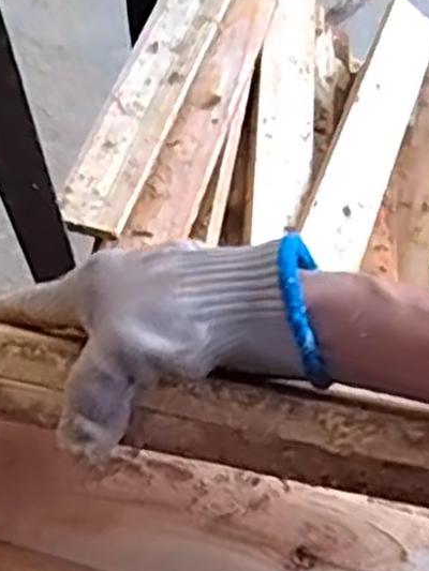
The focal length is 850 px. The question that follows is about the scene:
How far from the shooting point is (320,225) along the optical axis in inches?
34.45

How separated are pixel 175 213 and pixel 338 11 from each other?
5.623 feet

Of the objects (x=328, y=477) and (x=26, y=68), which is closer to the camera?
(x=328, y=477)

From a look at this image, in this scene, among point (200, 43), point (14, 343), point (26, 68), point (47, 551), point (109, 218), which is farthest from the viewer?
point (26, 68)

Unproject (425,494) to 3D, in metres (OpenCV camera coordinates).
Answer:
(0.088, 0.087, 0.353)

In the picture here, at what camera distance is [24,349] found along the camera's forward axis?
1.264 feet

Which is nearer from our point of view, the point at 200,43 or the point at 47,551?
the point at 47,551

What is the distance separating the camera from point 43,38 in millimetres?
2225

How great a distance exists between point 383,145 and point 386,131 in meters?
0.025

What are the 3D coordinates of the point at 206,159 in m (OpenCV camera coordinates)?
(-0.008, -0.125, 0.856)

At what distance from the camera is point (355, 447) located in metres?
0.352

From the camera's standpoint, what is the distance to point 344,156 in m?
0.927

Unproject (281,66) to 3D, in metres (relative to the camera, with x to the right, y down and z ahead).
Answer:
(0.075, -0.244, 0.975)

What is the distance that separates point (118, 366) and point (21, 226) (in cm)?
40.2

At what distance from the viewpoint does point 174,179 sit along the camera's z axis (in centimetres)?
83.6

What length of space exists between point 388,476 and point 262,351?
74 millimetres

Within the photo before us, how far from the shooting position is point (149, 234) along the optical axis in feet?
2.634

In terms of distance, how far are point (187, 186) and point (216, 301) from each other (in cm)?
49.7

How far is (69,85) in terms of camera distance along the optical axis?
7.347 ft

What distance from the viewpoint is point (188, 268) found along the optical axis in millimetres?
359

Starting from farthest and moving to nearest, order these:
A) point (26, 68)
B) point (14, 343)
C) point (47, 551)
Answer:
point (26, 68)
point (47, 551)
point (14, 343)

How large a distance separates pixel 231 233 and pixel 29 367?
0.505 meters
